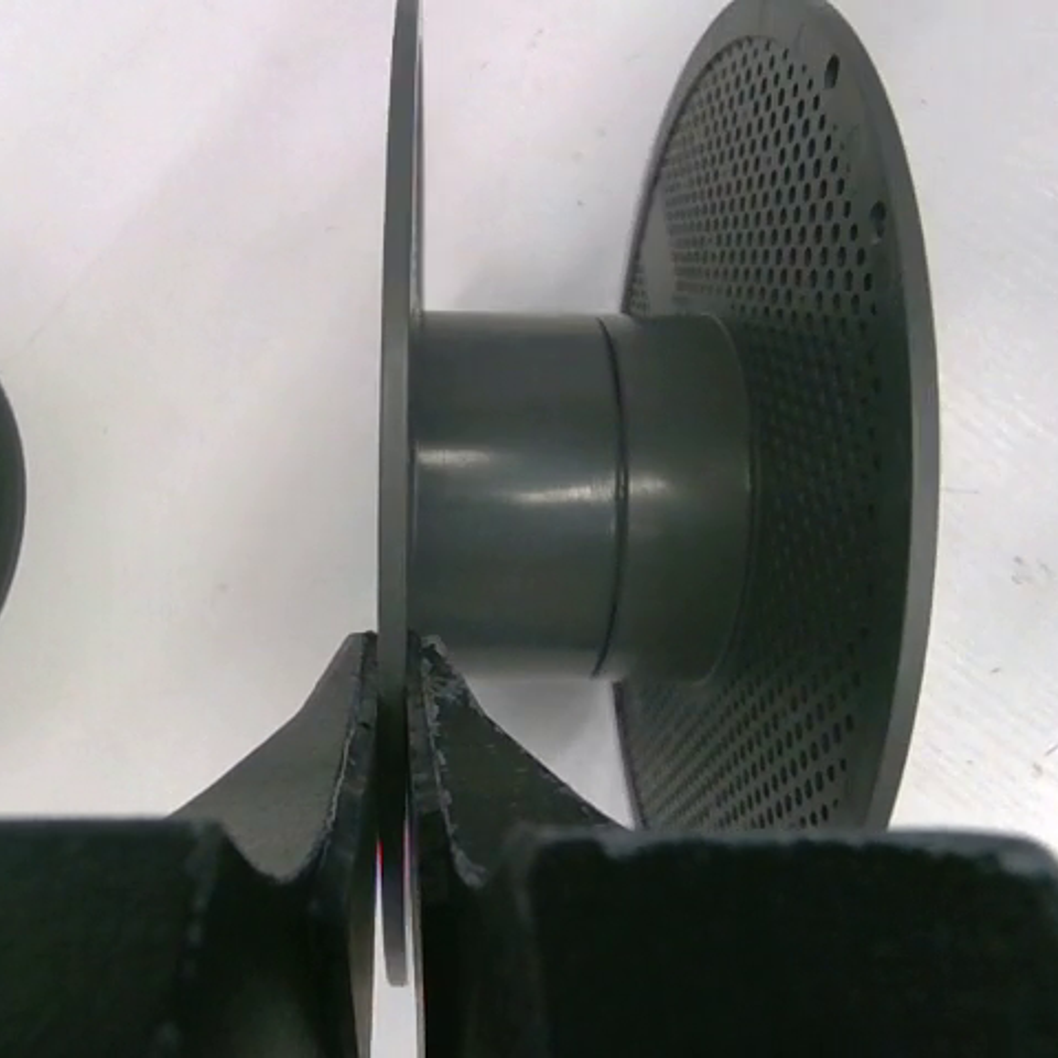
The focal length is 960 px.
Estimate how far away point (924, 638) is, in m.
0.123
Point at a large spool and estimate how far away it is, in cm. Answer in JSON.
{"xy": [664, 461], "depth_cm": 17.3}
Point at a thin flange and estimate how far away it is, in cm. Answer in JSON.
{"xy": [781, 252], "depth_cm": 16.1}
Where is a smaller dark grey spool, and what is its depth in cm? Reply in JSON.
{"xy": [574, 408], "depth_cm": 17.8}
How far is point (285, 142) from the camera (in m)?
0.376
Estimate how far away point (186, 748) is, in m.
0.343
